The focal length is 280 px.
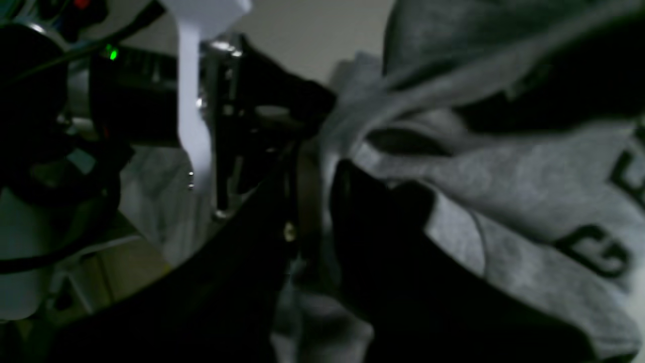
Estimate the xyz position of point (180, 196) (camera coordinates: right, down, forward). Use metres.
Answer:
(-0.147, 0.015, 0.282)

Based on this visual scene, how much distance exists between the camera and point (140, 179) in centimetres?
30.1

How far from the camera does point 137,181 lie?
0.302 metres

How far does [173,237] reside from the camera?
0.923 ft

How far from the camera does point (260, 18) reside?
25.1cm

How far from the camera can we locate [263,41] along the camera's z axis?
24.7 cm

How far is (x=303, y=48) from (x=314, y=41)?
1.1 centimetres

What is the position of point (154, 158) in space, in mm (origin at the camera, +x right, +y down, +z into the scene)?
(-182, -26, 297)

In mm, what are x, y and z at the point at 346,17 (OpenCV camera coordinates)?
(19, -136, 227)

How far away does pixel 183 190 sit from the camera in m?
0.281

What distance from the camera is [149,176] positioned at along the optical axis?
0.975ft

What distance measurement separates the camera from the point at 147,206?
29.5 cm

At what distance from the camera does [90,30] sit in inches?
12.97
